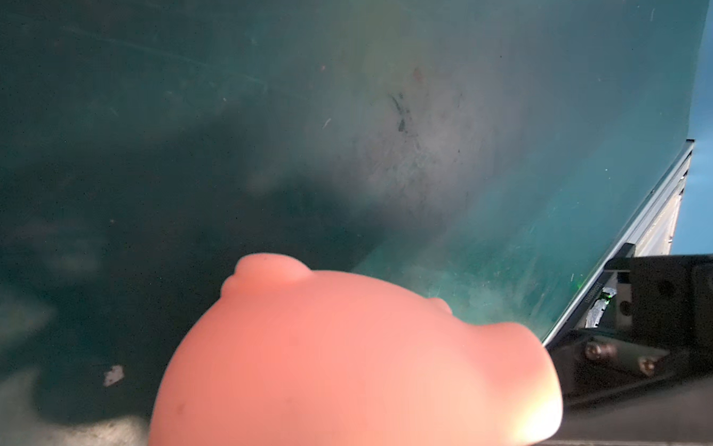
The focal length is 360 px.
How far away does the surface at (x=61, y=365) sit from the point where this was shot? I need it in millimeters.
roughly 99 millimeters
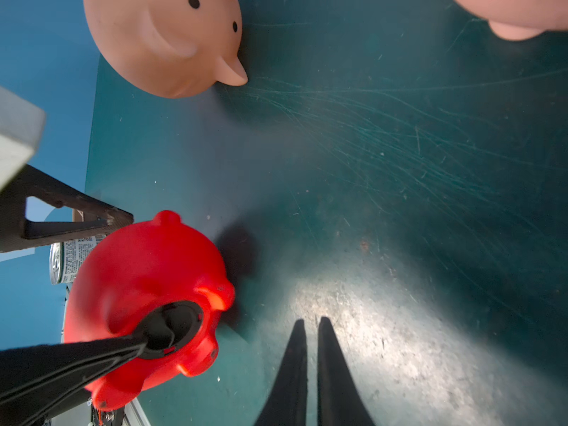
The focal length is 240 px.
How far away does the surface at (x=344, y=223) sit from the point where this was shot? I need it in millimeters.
roughly 151 millimeters
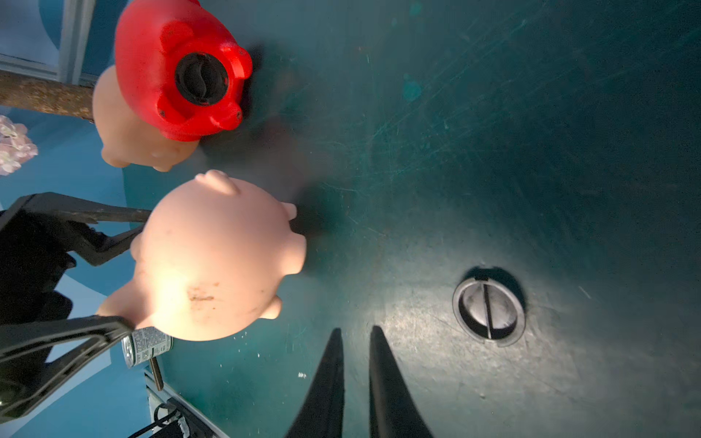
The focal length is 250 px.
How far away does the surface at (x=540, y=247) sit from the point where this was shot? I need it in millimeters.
roughly 125 millimeters
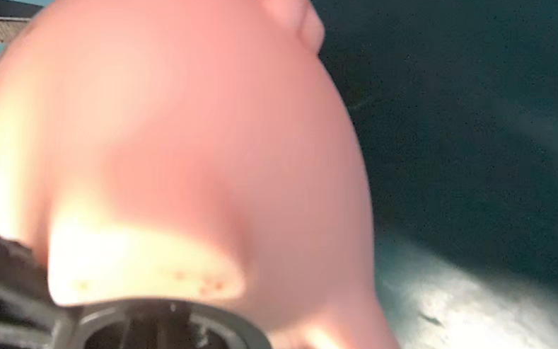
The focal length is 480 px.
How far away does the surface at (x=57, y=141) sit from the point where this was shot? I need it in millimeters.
roughly 76 millimeters
